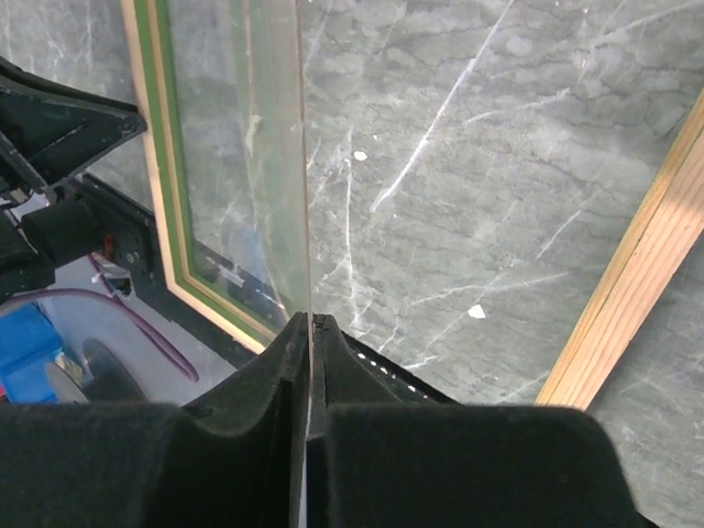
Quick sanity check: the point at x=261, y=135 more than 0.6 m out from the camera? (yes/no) no
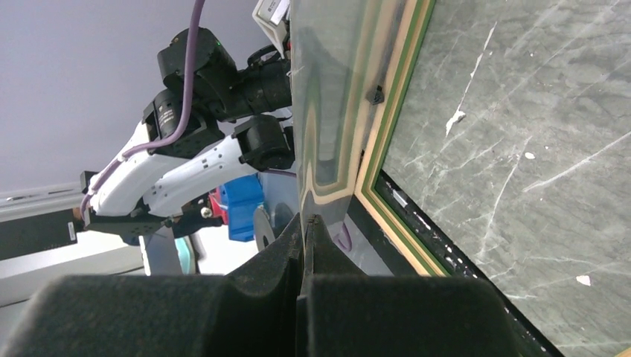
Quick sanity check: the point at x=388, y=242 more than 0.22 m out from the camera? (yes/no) yes
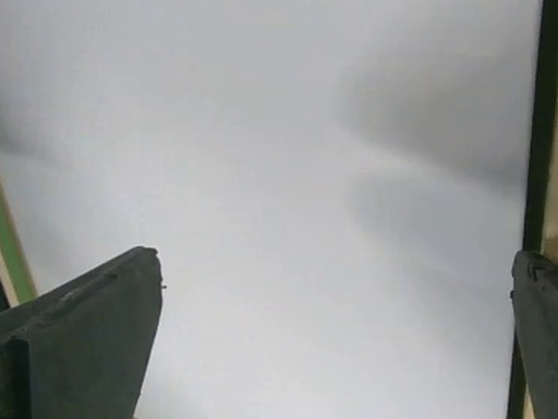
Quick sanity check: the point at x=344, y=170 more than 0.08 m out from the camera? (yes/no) yes
